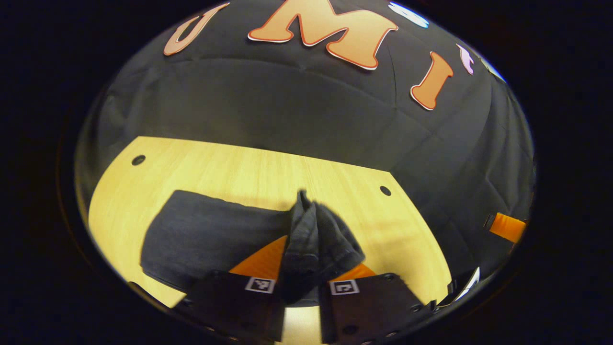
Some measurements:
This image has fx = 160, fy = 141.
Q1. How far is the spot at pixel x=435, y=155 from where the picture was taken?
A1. 47.0 cm.

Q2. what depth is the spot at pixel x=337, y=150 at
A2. 49.1 cm.

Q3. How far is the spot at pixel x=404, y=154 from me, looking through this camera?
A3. 49.4 cm.

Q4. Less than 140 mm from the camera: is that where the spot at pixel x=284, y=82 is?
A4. Nope.

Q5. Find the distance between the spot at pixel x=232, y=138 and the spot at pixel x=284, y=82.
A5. 26.3 cm.

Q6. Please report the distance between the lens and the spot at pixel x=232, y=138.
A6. 45.2 cm.

